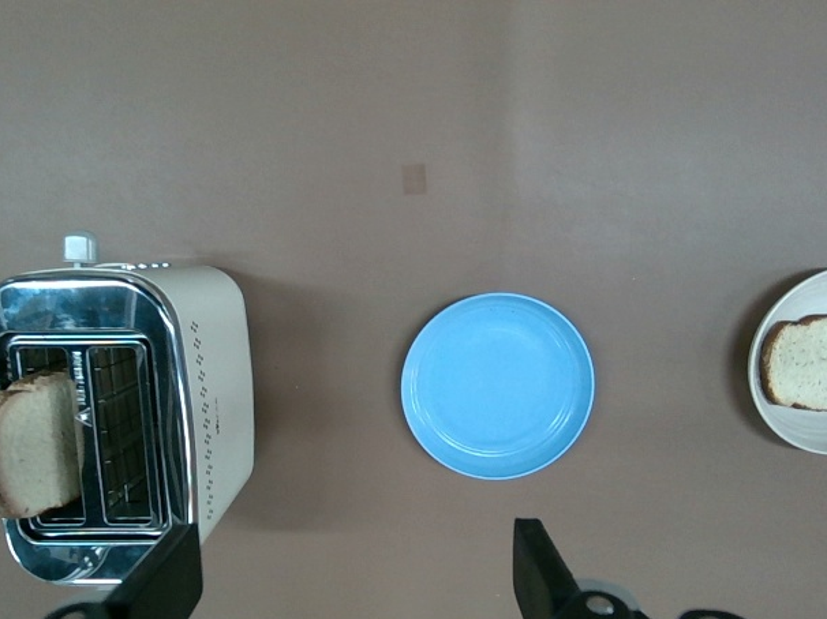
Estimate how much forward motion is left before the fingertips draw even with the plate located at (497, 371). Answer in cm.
Roughly 39.4cm ahead of the tips.

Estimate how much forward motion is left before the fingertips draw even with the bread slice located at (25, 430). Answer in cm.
Roughly 20.3cm ahead of the tips.

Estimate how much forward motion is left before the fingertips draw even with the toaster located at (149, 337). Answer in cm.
Roughly 21.9cm ahead of the tips.

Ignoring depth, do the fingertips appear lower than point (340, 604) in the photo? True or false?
False.

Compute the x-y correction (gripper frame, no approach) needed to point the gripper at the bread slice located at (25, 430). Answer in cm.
Move the gripper 25.0cm left and 2.4cm down.

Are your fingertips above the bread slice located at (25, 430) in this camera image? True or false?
False.

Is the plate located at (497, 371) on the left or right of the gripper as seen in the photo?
Right!

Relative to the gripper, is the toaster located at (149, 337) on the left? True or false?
True.

